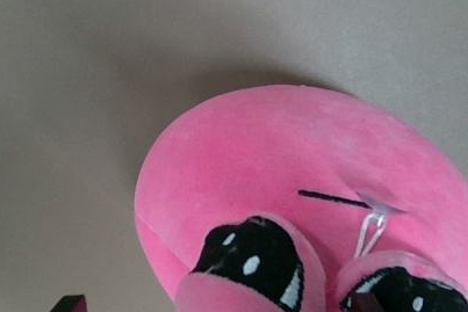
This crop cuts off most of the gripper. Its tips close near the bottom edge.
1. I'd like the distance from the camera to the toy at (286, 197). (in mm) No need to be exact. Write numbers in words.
two hundred seventeen millimetres
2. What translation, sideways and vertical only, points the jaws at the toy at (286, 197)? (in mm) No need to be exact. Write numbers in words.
twenty-nine millimetres right and twenty-five millimetres up
